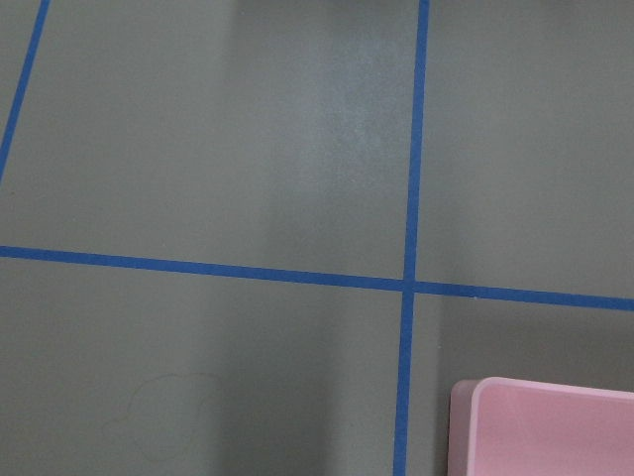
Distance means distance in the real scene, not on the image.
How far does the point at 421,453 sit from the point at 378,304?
0.403 feet

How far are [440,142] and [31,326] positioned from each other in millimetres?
408

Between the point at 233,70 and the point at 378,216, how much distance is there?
0.207 metres

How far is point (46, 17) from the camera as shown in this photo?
0.484 metres

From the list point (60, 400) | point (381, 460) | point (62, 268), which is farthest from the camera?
point (62, 268)

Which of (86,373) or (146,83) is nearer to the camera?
(86,373)

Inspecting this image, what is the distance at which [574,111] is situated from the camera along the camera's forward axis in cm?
42.5

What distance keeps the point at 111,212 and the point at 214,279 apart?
11.9cm

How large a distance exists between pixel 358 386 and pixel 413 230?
0.469 ft

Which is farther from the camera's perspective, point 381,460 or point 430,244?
point 430,244

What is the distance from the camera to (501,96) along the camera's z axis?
43.3 centimetres

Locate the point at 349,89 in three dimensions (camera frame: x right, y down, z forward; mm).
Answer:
(30, -142, 444)

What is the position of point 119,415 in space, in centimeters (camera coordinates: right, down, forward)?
(-16.9, 15.2, 38.9)

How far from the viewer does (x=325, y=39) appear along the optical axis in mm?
458

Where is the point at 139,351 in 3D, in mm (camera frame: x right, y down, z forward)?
(-156, 100, 400)

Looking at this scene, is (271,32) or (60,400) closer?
(60,400)

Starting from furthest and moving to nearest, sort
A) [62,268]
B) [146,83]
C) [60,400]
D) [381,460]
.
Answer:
[146,83]
[62,268]
[60,400]
[381,460]

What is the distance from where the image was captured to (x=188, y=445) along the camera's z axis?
0.381 m

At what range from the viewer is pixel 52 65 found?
0.470m

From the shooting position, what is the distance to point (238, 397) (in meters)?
0.387

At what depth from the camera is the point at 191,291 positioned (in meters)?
0.409

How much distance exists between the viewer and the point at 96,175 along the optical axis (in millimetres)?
440

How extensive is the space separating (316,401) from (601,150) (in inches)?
13.34
